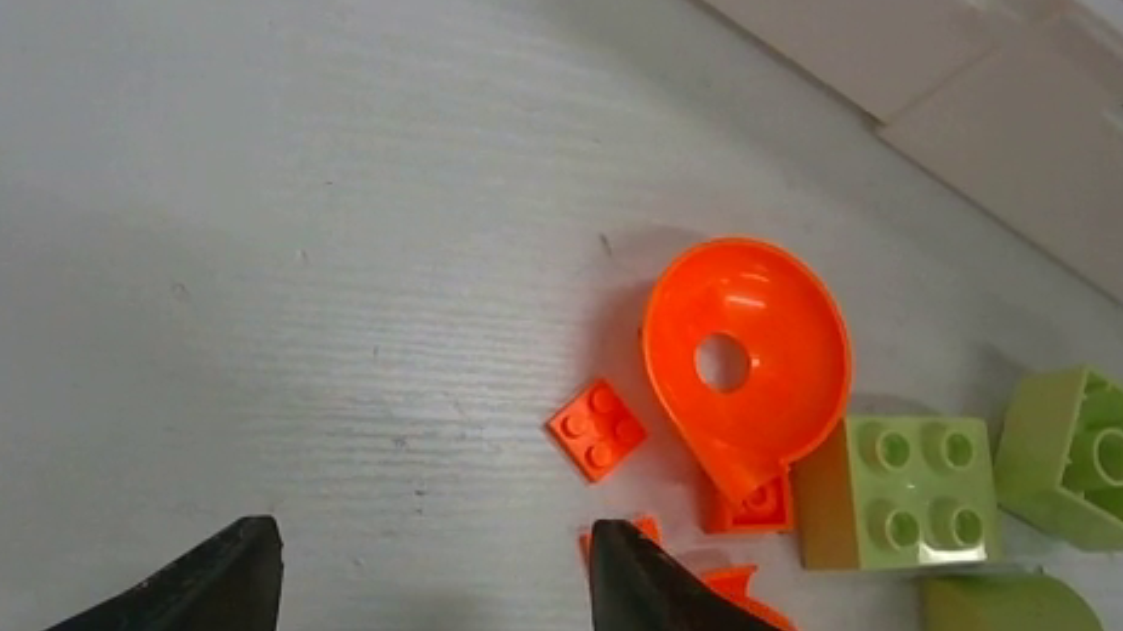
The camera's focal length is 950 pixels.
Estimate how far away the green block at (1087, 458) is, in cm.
21.4
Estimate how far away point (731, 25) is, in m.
0.224
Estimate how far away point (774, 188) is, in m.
0.221
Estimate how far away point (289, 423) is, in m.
0.180
